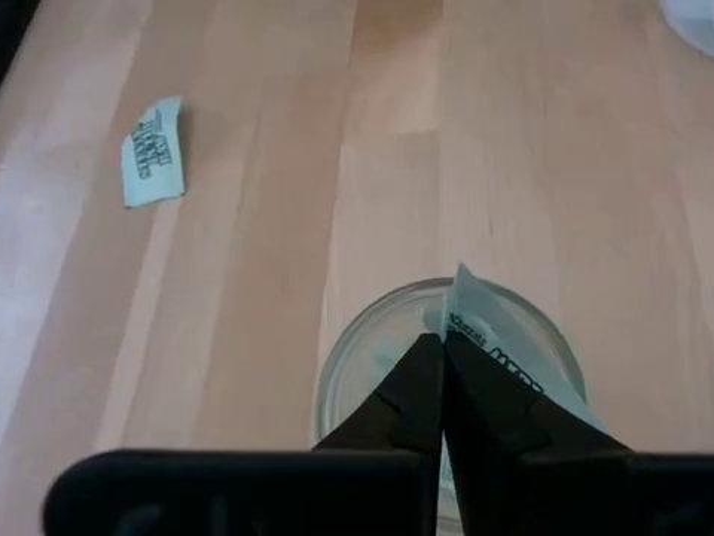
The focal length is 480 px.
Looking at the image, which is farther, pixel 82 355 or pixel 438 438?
pixel 82 355

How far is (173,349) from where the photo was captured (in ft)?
0.695

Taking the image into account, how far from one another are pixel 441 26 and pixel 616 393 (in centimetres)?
18.9

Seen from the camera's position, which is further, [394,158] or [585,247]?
[394,158]

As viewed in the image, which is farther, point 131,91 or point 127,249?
point 131,91

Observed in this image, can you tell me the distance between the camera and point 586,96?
196 millimetres

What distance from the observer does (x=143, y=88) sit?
28.8cm

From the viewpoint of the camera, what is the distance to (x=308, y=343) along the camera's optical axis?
193 millimetres

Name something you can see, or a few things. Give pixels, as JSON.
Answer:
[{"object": "light green Stevia packet", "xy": [484, 341]}]

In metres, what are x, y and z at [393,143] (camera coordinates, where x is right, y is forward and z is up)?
(0.017, 0.218, 0.056)

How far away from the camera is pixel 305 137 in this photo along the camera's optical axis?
9.29 inches

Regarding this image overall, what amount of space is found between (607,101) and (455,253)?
0.091 m

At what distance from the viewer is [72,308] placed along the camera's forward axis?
23.9cm

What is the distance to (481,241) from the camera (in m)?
0.187

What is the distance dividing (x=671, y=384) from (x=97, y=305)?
240mm

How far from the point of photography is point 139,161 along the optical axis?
255mm

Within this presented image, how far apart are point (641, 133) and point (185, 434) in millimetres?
217

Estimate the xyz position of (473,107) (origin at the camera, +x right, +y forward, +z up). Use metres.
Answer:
(0.052, 0.212, 0.071)
